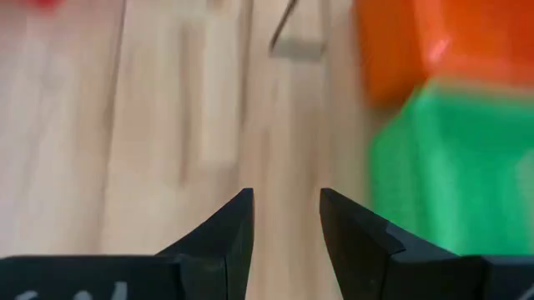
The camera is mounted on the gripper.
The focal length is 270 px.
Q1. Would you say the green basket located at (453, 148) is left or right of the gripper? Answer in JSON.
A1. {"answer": "right"}

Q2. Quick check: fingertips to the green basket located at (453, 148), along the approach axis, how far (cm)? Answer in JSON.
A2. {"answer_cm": 23.5}

